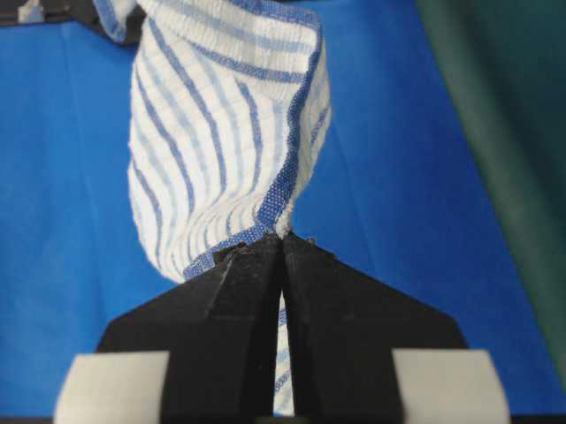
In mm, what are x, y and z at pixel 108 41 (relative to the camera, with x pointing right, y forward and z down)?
(-201, 674, -210)

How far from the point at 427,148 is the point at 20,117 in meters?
0.457

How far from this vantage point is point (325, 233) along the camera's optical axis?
61.5 cm

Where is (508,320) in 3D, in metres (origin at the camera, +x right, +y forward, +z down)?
(0.239, 0.599, 0.104)

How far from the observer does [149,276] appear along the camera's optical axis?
574 mm

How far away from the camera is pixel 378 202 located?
636mm

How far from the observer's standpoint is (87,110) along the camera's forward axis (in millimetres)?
638

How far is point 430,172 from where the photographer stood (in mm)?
657

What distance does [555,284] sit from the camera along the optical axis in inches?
23.23

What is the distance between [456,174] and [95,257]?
1.336 ft

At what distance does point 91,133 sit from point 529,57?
473mm

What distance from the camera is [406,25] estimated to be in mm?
736

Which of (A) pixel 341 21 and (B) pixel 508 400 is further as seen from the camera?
(A) pixel 341 21

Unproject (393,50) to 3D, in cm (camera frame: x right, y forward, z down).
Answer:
(14.2, 71.8, -21.2)

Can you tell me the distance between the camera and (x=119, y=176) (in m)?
0.613

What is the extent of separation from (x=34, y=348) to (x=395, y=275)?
14.29 inches

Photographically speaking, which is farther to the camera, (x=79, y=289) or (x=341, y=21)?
(x=341, y=21)

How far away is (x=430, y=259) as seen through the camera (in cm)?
61.7

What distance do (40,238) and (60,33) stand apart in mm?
256

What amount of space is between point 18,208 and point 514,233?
1.720 ft
